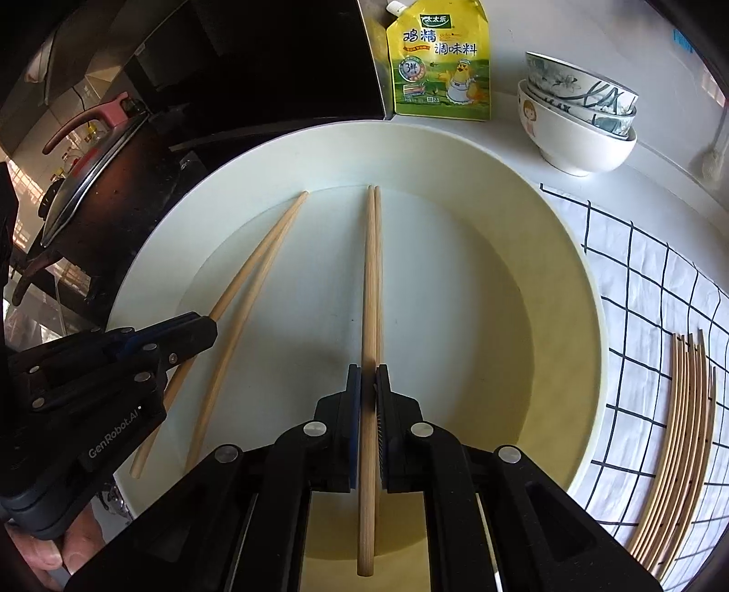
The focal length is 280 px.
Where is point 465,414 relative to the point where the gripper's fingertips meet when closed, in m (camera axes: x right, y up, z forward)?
(0.049, -0.016, 0.000)

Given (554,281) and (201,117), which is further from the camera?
(201,117)

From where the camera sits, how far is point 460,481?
5.5cm

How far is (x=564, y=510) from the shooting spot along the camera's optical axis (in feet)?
0.14

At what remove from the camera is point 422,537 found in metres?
0.10

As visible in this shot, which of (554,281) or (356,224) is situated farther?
(356,224)

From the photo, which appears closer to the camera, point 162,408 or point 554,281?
point 162,408

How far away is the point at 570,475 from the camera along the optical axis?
6.3 cm

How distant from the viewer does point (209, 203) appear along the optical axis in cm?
19.0

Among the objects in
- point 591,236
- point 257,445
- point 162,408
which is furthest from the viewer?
point 591,236

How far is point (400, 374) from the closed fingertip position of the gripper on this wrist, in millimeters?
24

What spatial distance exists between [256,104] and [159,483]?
0.48m

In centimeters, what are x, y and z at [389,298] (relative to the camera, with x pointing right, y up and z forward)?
(1.4, 0.7, 16.5)

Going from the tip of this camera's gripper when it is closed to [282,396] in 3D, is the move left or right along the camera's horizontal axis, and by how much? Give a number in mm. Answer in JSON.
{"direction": "left", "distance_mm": 50}

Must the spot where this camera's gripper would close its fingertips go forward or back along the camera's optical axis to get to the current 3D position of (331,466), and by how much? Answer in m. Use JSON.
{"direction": "back", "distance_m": 0.061}

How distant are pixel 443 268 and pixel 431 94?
0.858ft

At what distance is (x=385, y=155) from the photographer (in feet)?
0.58

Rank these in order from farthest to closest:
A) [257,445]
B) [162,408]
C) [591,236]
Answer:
1. [591,236]
2. [257,445]
3. [162,408]

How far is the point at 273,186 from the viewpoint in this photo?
20.7cm

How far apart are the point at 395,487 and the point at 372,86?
0.36 metres

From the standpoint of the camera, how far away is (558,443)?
8.2 centimetres

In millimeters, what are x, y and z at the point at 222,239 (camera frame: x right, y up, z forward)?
(-126, 63, 217)

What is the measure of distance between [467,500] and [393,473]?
0.02 meters

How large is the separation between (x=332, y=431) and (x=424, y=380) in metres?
0.07

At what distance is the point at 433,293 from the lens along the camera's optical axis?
16.1 centimetres

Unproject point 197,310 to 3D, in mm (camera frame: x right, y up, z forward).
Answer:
(-134, 0, 194)

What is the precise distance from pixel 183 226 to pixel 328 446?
0.21 metres
